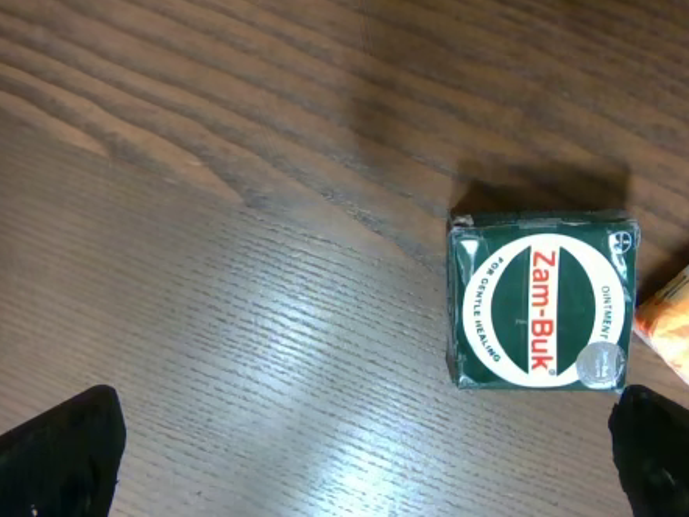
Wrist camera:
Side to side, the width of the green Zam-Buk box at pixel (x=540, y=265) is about 6.2 centimetres.
